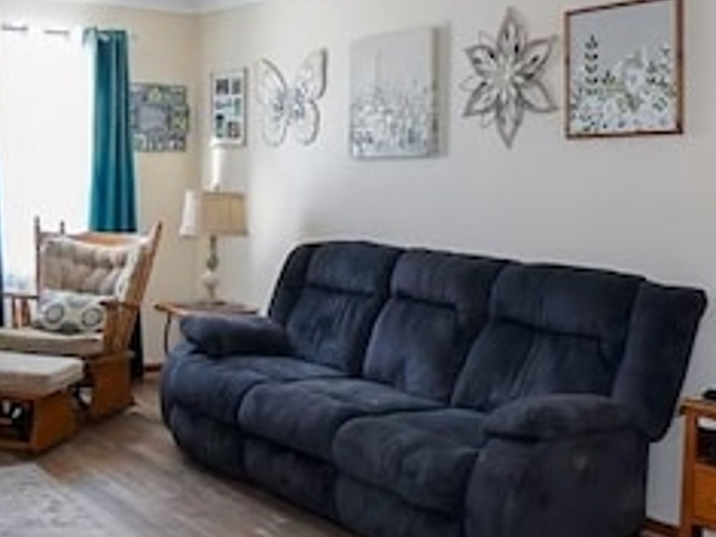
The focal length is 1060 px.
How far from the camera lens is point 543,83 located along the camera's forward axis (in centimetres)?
448

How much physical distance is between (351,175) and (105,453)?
1.88 metres

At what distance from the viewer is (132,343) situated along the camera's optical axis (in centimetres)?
652

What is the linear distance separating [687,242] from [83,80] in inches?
157

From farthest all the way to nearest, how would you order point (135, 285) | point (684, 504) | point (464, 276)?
1. point (135, 285)
2. point (464, 276)
3. point (684, 504)

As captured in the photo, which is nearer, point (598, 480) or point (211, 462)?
point (598, 480)

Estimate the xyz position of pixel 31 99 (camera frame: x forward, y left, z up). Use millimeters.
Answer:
(6319, 1917, 1003)

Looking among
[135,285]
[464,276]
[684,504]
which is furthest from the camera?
[135,285]

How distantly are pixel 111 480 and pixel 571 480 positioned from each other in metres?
2.17

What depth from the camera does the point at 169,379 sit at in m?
5.00

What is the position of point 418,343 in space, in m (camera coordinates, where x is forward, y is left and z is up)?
(4.58, -0.27, -0.32)

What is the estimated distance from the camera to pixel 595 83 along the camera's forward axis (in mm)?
4237

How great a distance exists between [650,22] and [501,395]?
1.55 meters

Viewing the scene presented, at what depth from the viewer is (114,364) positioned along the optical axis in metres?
5.82

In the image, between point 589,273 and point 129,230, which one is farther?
point 129,230

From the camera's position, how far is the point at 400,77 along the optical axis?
5230 millimetres

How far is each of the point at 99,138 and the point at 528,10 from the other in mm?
3036

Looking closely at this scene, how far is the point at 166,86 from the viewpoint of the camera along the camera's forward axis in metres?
6.86

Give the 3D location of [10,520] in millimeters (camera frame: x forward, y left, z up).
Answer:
(4213, 1334, -964)

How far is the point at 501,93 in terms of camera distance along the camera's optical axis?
468 cm

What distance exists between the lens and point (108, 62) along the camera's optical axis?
648cm

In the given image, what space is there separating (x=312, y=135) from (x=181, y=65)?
143cm
